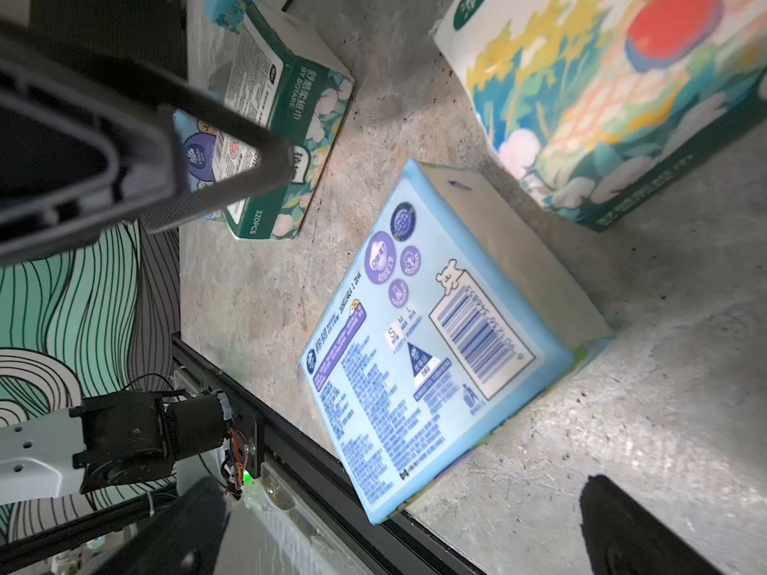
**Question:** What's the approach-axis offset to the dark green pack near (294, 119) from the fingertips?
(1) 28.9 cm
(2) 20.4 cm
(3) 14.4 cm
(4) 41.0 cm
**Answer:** 2

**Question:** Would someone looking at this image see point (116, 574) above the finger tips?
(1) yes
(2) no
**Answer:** 2

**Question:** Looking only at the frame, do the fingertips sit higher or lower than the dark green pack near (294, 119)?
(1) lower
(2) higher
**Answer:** 1

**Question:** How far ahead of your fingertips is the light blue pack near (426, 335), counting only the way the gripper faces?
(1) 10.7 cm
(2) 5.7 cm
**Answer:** 2

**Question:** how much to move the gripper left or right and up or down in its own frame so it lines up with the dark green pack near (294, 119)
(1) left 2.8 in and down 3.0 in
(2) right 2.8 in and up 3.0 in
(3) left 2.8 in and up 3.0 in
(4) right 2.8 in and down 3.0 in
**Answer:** 3

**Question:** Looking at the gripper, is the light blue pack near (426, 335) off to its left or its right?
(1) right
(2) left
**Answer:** 1

